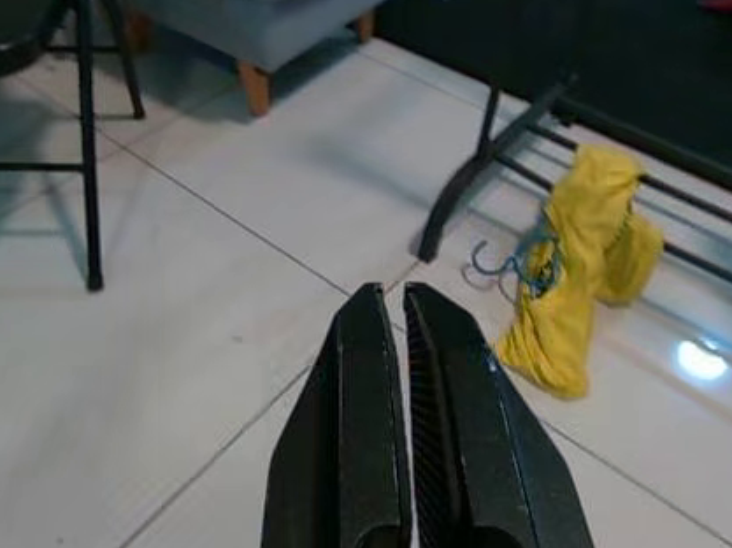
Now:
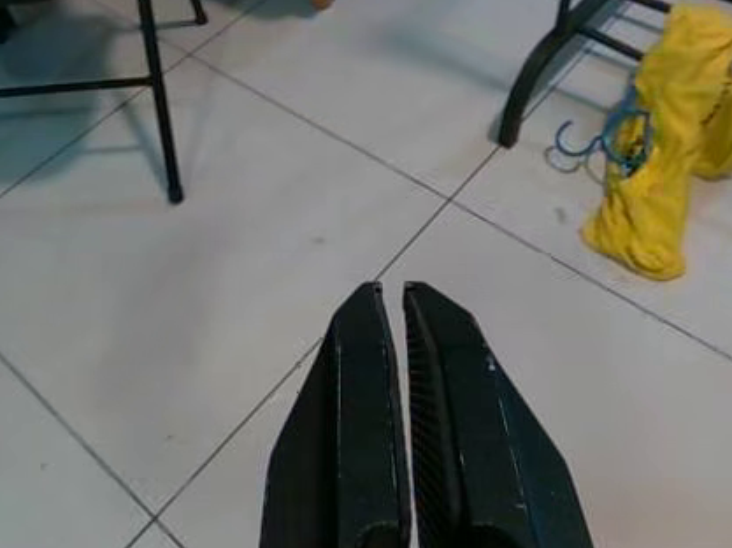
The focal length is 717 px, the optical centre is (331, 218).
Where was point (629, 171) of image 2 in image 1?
[538, 292]
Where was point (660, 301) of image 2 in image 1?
[565, 419]
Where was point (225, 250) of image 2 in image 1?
[140, 343]
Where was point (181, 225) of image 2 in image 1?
[98, 314]
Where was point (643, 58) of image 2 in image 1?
[553, 189]
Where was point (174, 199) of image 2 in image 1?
[93, 287]
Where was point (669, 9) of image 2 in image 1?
[576, 148]
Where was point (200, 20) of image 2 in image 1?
[138, 115]
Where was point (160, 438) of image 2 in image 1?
[49, 541]
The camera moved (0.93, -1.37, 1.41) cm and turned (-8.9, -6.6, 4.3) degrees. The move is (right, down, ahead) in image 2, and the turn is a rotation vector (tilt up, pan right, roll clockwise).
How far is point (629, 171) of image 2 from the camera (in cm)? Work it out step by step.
In image 1: (538, 292)
Lens distortion: small
Corrected for the turn = (538, 292) rotated by (8.9, 6.6, -4.3) degrees = (631, 162)
Disparity in y = 162 - 171 = -9 px, too small to triangulate
Depth by eye ≈ 95.2 cm
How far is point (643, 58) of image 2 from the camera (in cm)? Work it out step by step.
In image 1: (553, 189)
Lens distortion: small
Corrected for the turn = (553, 189) rotated by (8.9, 6.6, -4.3) degrees = (646, 51)
Disparity in y = 51 - 58 = -7 px, too small to triangulate
Depth by eye ≈ 96.8 cm
